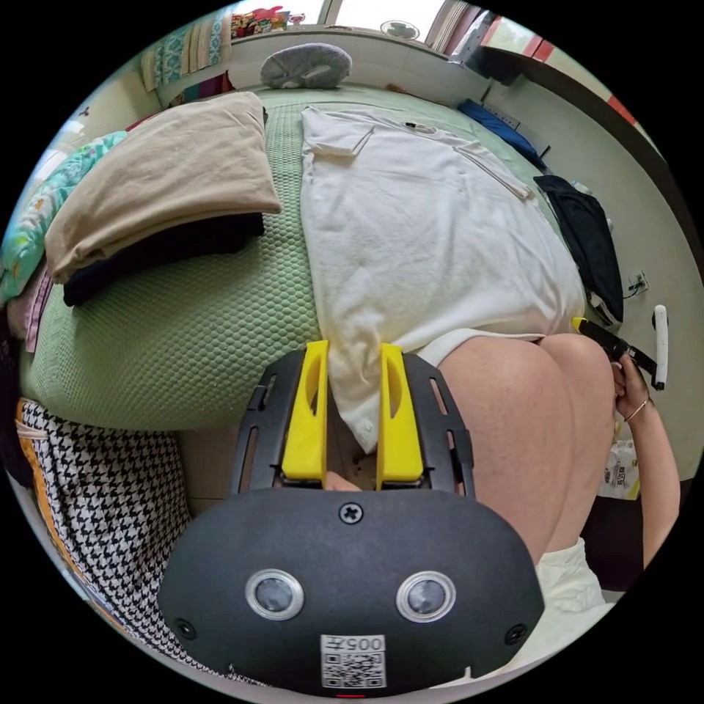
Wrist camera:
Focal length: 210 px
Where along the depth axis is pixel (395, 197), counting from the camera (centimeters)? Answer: 21.3 cm
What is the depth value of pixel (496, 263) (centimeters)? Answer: 21.4 cm
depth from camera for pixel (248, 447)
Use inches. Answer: 2.7 in
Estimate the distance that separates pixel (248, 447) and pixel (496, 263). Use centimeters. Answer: 30.8 cm
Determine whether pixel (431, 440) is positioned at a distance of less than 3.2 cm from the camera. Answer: No
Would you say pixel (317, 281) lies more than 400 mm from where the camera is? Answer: No
